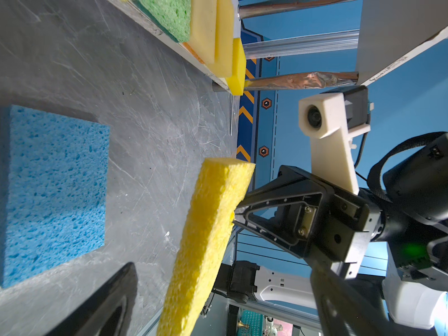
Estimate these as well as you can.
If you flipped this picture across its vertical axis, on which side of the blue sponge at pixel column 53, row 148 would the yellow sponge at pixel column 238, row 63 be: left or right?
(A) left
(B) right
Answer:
(A) left
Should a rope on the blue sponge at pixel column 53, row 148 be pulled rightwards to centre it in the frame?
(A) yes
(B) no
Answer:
(A) yes
